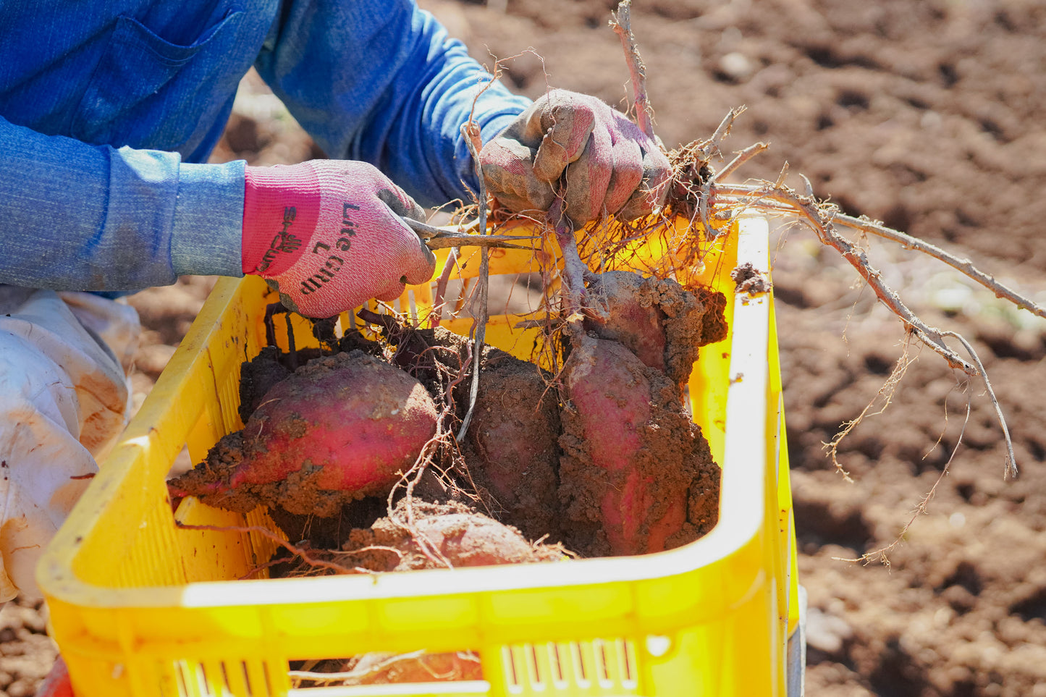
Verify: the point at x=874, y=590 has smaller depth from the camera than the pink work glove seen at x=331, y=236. No.
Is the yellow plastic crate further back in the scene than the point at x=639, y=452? No.
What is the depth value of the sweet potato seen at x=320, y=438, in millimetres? 695 mm.
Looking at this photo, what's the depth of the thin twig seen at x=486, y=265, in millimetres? 774 mm.
